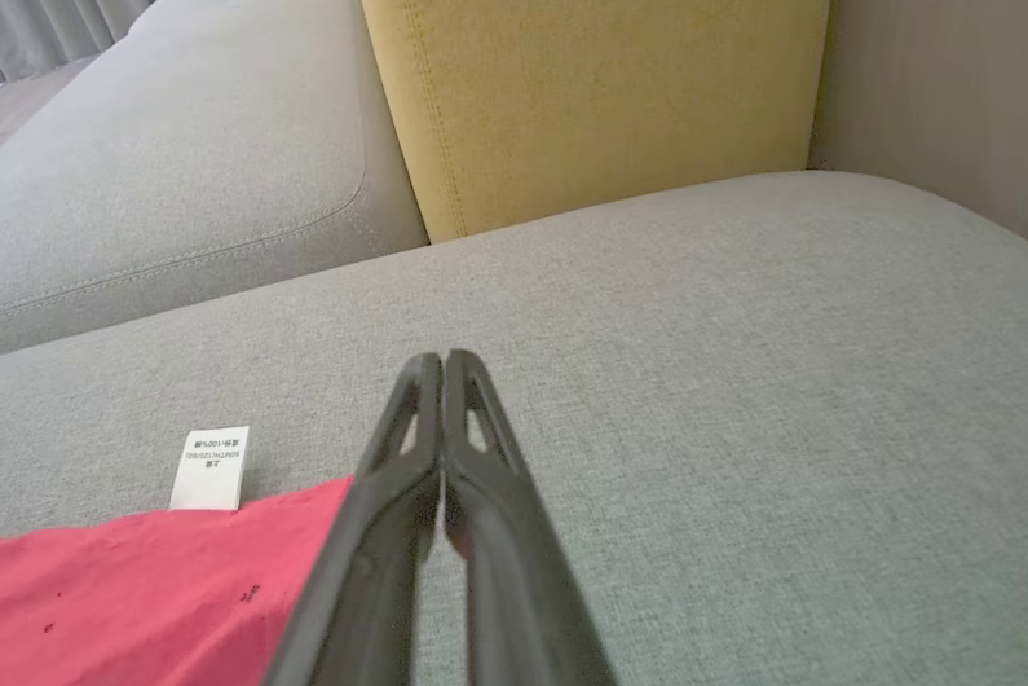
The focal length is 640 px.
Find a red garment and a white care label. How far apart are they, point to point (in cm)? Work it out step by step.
Red garment: pixel (53, 630), depth ≈ 20.9 cm
White care label: pixel (214, 447), depth ≈ 24.4 cm
Offset in the image plane ≈ 6.9 cm
Depth offset = 24.4 − 20.9 = 3.5 cm
Total distance = √(offset in the image plane² + depth offset²) = √(6.9² + 3.5²) = 7.7 cm
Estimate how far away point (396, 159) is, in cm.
64.2
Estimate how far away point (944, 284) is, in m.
0.271
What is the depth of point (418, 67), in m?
0.431
